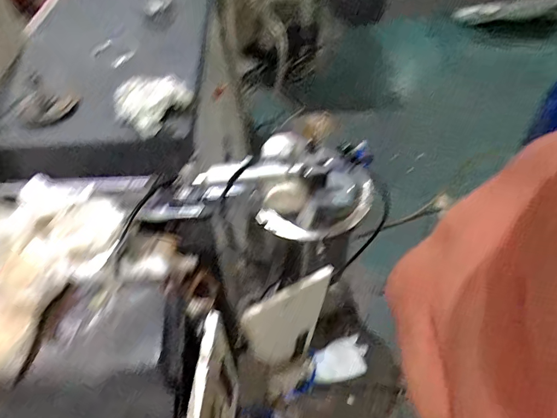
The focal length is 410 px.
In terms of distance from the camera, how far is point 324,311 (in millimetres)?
1620

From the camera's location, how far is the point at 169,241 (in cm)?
77.7

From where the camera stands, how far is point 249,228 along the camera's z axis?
4.674 ft

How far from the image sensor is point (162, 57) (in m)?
1.051

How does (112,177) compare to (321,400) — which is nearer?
(112,177)

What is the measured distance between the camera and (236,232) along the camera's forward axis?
1.451m

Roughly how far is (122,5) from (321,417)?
4.383ft

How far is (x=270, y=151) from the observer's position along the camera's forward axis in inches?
30.64

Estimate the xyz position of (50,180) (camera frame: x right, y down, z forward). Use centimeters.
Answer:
(-35.7, -4.4, 64.7)

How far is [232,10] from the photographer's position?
1.217 m

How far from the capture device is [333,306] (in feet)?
5.301

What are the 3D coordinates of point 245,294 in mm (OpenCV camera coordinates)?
(-127, 328, 1581)

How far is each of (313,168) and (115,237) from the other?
0.336 meters

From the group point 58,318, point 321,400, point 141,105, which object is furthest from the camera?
point 321,400

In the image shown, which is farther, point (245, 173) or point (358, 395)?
point (358, 395)

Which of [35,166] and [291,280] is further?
[291,280]

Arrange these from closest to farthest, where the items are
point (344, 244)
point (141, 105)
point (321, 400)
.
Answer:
1. point (141, 105)
2. point (344, 244)
3. point (321, 400)

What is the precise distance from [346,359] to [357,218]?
1.917 ft

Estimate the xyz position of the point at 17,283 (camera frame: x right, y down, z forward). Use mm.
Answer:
(-296, 85, 468)

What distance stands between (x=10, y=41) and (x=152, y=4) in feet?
1.169

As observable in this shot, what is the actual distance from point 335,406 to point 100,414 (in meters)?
1.034

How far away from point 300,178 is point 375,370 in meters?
1.003

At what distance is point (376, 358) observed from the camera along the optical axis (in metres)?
1.444
